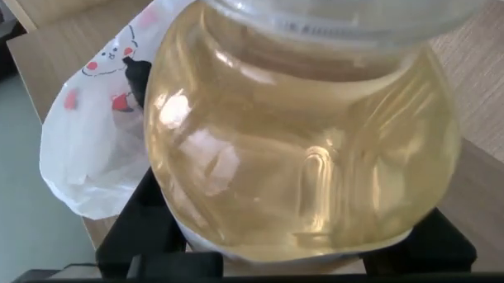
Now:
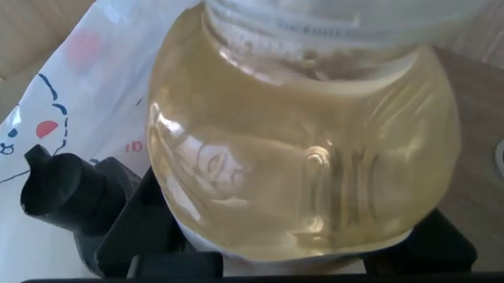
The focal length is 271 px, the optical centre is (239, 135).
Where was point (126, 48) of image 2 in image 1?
[169, 22]
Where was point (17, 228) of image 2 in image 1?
[99, 103]
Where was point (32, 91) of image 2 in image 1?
[125, 34]
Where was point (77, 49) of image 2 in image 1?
[147, 18]
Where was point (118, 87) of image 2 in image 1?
[161, 41]
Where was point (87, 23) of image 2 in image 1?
[154, 7]
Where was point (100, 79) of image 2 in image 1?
[155, 35]
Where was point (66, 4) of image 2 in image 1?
out of view
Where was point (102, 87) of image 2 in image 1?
[154, 39]
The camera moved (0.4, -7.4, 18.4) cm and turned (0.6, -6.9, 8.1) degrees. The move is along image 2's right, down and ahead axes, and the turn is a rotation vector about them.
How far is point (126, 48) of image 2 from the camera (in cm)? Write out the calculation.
Same point in image 1: (169, 22)
Lens distortion: small
With the camera's turn undone = (169, 22) rotated by (-0.6, 6.9, -8.1) degrees = (189, 37)
Parallax in x = 189 - 126 = 63 px
Pixels from centre = 189 - 239 = -50 px
Depth = (focal length × move right - pixels from centre × move ahead) / parallax = (271 × 0.4 - (-50) × 18.4) / 63 = (108.4 - (-920)) / 63 = 1028.4 / 63 = 16.3 cm
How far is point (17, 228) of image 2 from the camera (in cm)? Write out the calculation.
Same point in image 1: (99, 103)
Lens distortion: small
With the camera's turn undone = (99, 103) rotated by (-0.6, 6.9, -8.1) degrees = (135, 124)
Parallax in x = 135 - 17 = 118 px
Pixels from centre = 135 - 239 = -104 px
Depth = (focal length × move right - pixels from centre × move ahead) / parallax = (271 × 0.4 - (-104) × 18.4) / 118 = (108.4 - (-1913.6)) / 118 = 2022 / 118 = 17.1 cm
